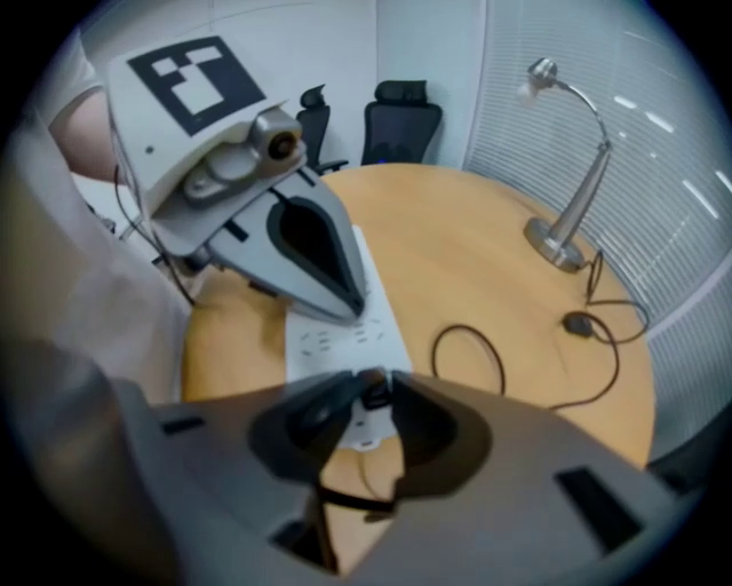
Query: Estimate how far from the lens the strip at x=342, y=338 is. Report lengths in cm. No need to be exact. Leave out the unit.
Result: 12
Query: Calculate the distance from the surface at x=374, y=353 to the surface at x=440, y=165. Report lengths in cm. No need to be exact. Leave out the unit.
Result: 122
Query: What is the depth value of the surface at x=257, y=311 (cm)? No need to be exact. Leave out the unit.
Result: 17
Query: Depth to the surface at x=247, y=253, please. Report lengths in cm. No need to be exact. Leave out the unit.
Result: 8
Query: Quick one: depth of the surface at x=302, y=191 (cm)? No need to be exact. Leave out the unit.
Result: 10
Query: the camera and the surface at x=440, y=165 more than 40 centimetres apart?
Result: Yes.
